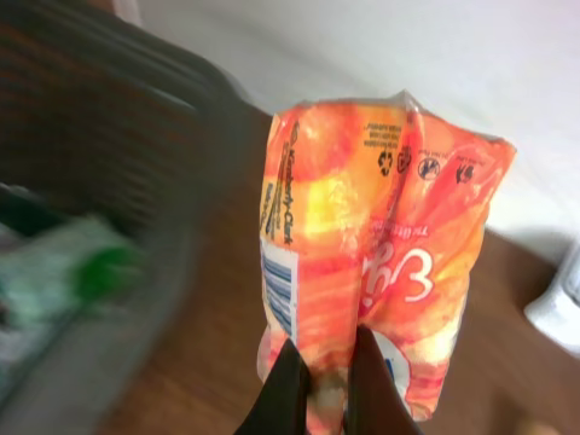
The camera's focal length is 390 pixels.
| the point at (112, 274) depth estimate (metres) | 0.421 |
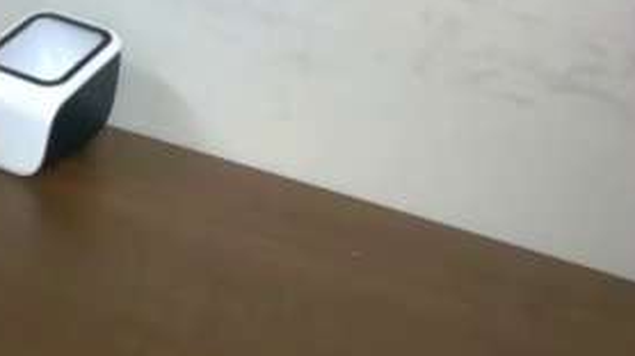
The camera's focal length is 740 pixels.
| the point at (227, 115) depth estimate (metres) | 0.621 |
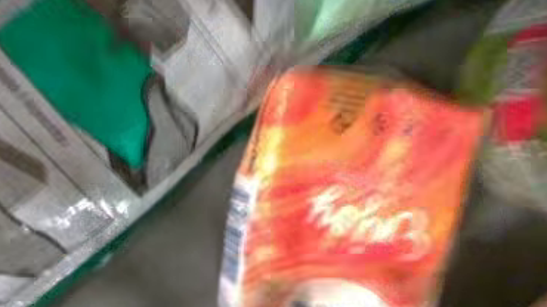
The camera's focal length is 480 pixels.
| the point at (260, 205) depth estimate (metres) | 0.115 |
